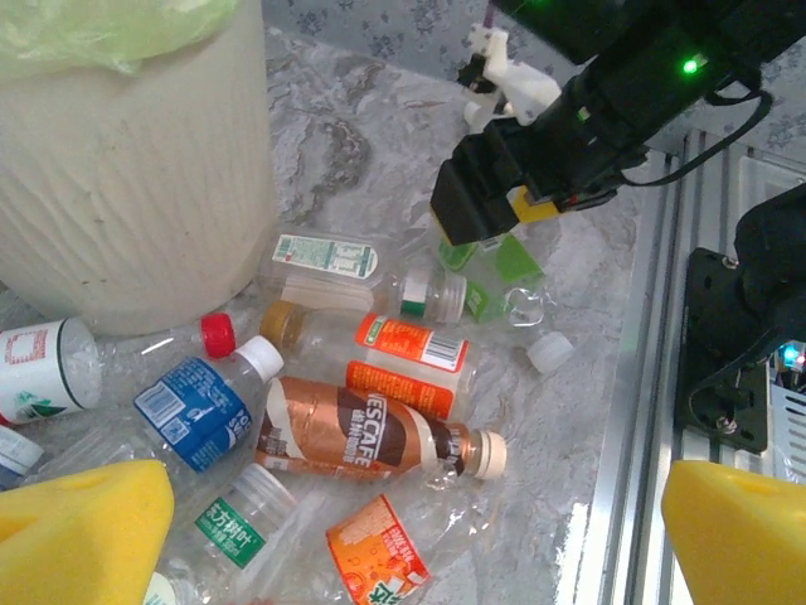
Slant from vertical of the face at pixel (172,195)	4 degrees
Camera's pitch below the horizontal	56 degrees
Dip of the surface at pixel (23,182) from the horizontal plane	84 degrees
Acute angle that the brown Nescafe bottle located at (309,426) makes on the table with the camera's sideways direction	4 degrees
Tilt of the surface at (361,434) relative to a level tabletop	24 degrees
